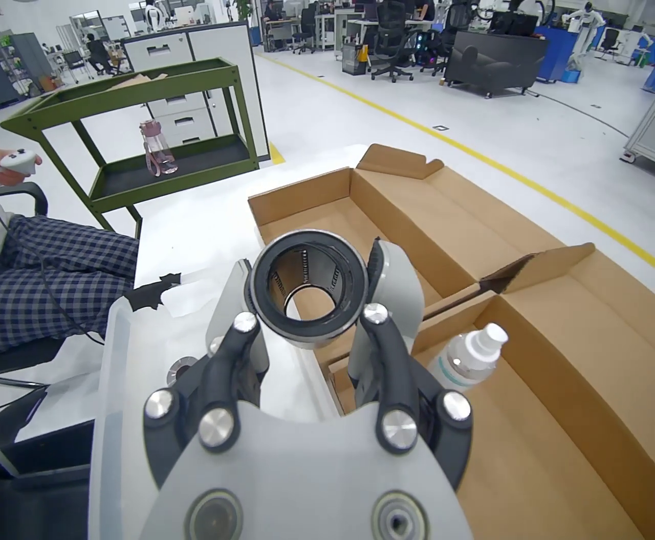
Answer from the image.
Input: Estimate the distance from the camera to the hollow metal cylinder bearing @ (x=310, y=296). Answer in cm. Digits only.
Output: 37.2
Input: Tell me whether the green shelf cart @ (x=123, y=128) is closer to the camera than the spot at pixel (x=92, y=56). Reply YES or NO.
Output: YES
Input: Hey, which is nearer the camera, the spot at pixel (x=70, y=117) or the spot at pixel (x=443, y=317)?
Output: spot at pixel (x=443, y=317)
Input: How far from the camera would you say the seated person @ (x=46, y=255) is? Answer in cm. Digits only.
Output: 53.4
Input: Depth reading at the spot at pixel (x=321, y=20)? Answer in cm. Digits only.
Output: 480.6
Input: Who is nearer to the camera, the spot at pixel (x=479, y=429) or the spot at pixel (x=123, y=222)?
Output: spot at pixel (x=479, y=429)
